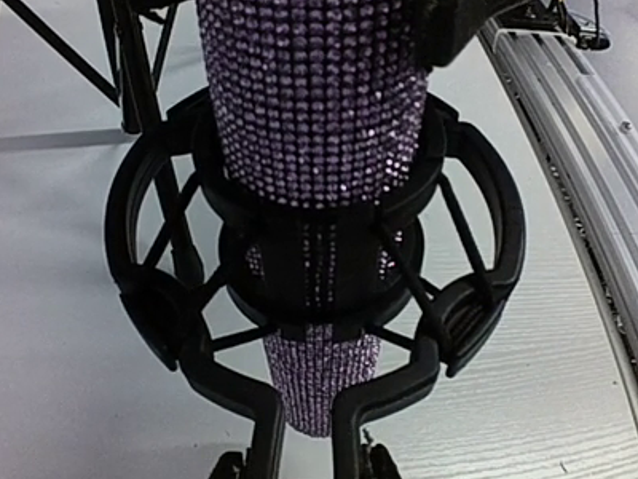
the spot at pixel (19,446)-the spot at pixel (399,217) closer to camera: the spot at pixel (399,217)
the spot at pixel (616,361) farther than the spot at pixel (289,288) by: 20 cm
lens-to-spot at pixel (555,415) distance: 29 cm
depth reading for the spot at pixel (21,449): 26 cm
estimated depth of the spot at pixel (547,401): 30 cm
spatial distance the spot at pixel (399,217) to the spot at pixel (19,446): 28 cm
